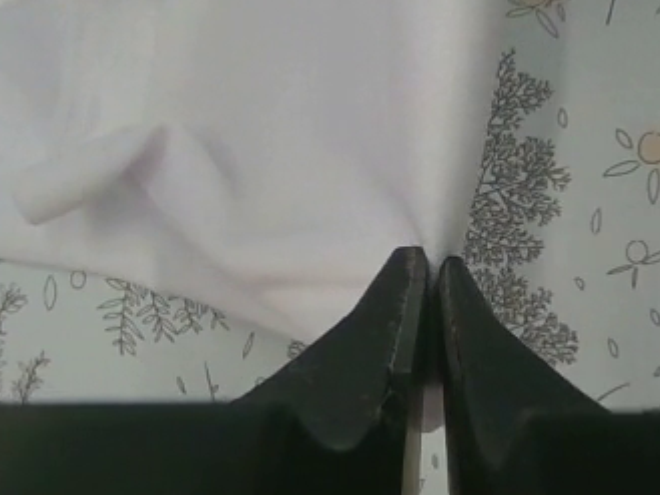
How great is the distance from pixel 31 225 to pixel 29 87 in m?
0.046

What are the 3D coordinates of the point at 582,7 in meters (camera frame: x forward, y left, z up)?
(0.228, -0.077, 0.073)

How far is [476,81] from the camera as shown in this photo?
144 mm

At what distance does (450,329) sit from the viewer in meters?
0.104

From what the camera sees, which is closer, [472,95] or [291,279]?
[472,95]

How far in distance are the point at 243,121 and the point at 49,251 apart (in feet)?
0.270

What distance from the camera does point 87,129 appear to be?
0.266m

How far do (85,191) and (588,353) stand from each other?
0.536 ft

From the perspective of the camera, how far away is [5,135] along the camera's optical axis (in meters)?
0.278

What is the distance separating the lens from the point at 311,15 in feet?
0.793

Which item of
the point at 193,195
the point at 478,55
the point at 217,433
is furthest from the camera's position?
the point at 193,195

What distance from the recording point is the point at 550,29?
231 mm

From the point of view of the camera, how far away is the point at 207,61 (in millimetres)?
253

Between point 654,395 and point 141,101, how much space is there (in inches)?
7.25

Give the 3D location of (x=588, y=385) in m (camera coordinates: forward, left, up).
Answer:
(0.232, -0.077, -0.042)

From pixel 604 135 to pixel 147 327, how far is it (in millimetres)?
160

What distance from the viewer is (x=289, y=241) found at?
23.4cm

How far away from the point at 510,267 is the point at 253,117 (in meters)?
0.092

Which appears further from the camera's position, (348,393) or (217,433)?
(348,393)

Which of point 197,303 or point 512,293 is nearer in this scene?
point 512,293

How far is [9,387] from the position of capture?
28.7 centimetres

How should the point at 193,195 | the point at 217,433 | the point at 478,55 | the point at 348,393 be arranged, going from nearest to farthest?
the point at 217,433
the point at 348,393
the point at 478,55
the point at 193,195

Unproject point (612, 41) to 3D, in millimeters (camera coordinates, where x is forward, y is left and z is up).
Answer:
(225, -85, 62)
